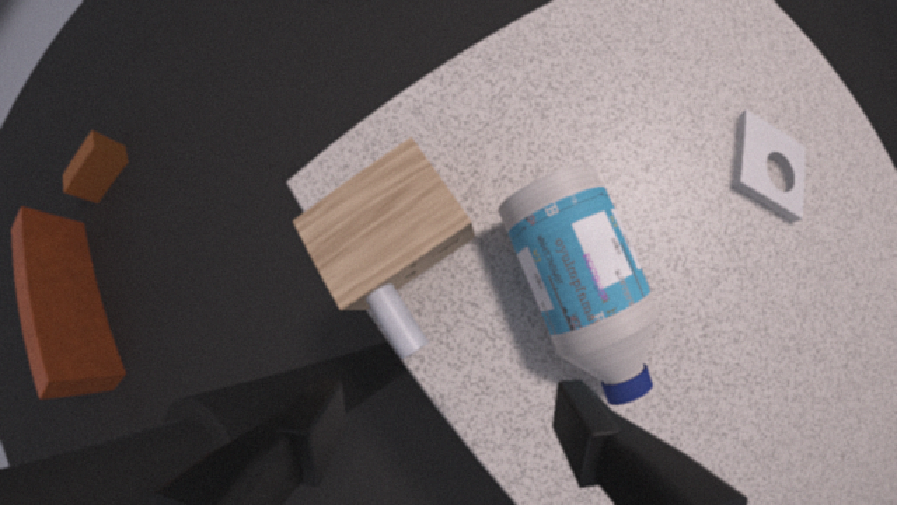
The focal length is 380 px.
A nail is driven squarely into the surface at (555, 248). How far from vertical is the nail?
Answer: 30 deg
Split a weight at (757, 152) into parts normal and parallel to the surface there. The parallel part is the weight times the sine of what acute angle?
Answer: 0 deg
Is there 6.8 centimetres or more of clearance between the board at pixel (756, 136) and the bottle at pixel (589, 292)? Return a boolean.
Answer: true
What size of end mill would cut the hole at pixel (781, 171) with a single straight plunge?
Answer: 3.6 centimetres
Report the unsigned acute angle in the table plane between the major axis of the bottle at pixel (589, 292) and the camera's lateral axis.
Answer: 68 deg
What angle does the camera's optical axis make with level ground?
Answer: 79 deg
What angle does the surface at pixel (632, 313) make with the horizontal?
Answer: 14 deg
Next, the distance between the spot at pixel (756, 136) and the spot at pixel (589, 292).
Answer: 22.2 centimetres
